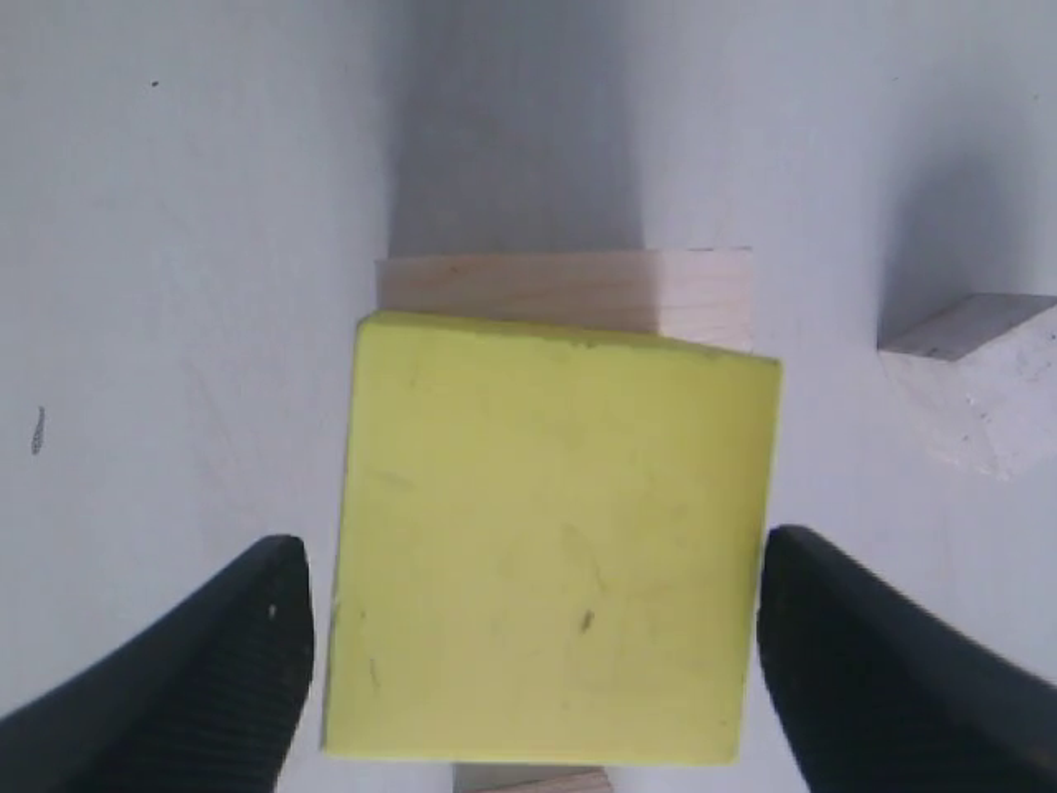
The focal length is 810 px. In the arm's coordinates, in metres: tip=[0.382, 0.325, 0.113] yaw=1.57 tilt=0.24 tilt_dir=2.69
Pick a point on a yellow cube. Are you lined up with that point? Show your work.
Yellow cube: at (555, 488)
Where the gripper would land: (536, 592)
Offset right in the image ≈ 0.001 m
Offset up in the image ≈ 0.017 m
Image right, in the arm's axes = (cos(yaw), sin(yaw)) = (cos(1.57), sin(1.57)) = (0.001, 1.000)
Image up, in the arm's axes = (-sin(yaw), cos(yaw)) = (-1.000, 0.001)
Move = offset right · image right + offset up · image up = 0.001 · (0.001, 1.000) + 0.017 · (-1.000, 0.001) = (-0.017, 0.001) m
New position = tip + move = (0.382, 0.325) + (-0.017, 0.001) = (0.365, 0.326) m
Length of the move = √((-0.017)² + 0.001²) = 0.017 m
Lined up (within 0.02 m)? 0.017 < 0.02, so yes
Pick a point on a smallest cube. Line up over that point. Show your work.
Smallest cube: at (975, 372)
Where the gripper would land: (536, 592)
Offset right in the image ≈ 0.136 m
Offset up in the image ≈ 0.018 m
Image right, in the arm's axes = (cos(yaw), sin(yaw)) = (cos(1.57), sin(1.57)) = (0.001, 1.000)
Image up, in the arm's axes = (-sin(yaw), cos(yaw)) = (-1.000, 0.001)
Move = offset right · image right + offset up · image up = 0.136 · (0.001, 1.000) + 0.018 · (-1.000, 0.001) = (-0.018, 0.136) m
New position = tip + move = (0.382, 0.325) + (-0.018, 0.136) = (0.364, 0.461) m
Length of the move = √((-0.018)² + 0.136²) = 0.137 m
Lined up already (within 0.02 m)? 0.137 ≥ 0.02, so no
